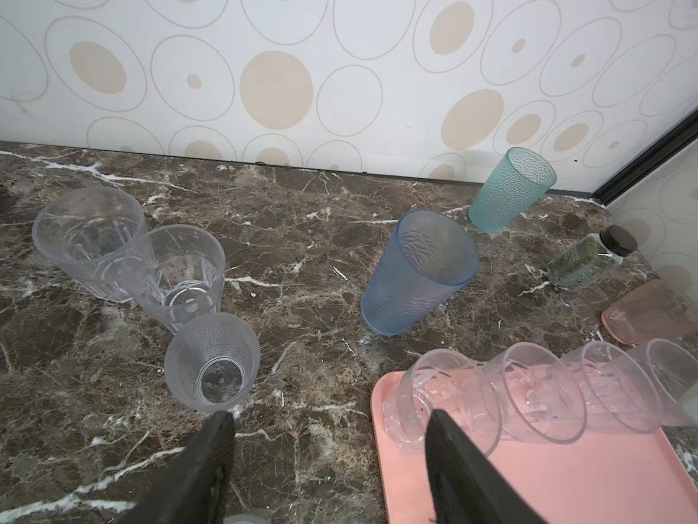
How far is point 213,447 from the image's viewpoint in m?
0.076

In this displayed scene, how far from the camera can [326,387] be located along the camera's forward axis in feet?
1.054

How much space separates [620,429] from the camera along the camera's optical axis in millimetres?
296

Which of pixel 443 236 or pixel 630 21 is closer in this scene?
pixel 443 236

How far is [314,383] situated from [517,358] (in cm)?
21.8

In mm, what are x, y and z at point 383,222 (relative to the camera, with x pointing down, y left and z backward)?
(-60, -54, -477)

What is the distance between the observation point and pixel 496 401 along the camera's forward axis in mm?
265

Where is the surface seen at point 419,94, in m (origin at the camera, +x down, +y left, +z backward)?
(-0.246, -0.109, -0.470)

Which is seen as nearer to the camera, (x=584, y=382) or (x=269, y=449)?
(x=269, y=449)

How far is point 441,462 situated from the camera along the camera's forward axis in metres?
0.085

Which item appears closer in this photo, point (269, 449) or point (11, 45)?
point (269, 449)

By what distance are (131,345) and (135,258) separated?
0.315 feet

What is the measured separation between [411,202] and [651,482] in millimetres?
442

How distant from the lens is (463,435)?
0.274ft

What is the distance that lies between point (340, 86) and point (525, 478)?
51.3 cm

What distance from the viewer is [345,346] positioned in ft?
1.153

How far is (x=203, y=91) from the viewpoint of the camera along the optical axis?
0.398 meters
